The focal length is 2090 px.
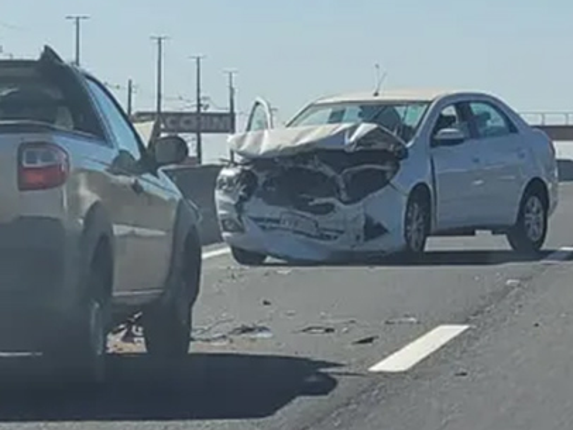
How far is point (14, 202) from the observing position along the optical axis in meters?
10.4

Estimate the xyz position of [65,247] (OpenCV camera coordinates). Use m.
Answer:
(-1.12, 0.16, 10.57)

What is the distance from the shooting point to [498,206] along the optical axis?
2145cm

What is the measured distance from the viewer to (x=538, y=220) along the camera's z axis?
22181 millimetres

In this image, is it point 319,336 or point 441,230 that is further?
point 441,230

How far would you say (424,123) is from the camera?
67.8 feet

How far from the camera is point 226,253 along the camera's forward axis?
2289 centimetres

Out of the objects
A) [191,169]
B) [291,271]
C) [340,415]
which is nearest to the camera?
[340,415]

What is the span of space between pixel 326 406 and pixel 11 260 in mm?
1752

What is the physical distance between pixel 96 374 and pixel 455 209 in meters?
10.3

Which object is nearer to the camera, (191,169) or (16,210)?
(16,210)

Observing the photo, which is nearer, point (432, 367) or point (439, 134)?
point (432, 367)

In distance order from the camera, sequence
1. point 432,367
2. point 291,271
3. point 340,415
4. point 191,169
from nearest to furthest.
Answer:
point 340,415 < point 432,367 < point 291,271 < point 191,169

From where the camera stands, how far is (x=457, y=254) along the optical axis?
2187 cm

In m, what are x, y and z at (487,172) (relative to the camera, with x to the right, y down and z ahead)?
(2.04, -0.43, 21.31)

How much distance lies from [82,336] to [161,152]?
2356 millimetres

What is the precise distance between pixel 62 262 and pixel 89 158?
2.60 feet

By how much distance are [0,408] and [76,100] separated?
205 centimetres

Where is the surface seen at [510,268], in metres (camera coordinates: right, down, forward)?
(2.09, 0.50, 19.65)

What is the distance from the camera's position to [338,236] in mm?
20112

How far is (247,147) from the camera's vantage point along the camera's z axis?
20.5 m

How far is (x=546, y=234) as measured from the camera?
2448 centimetres

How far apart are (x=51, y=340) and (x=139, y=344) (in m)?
3.10
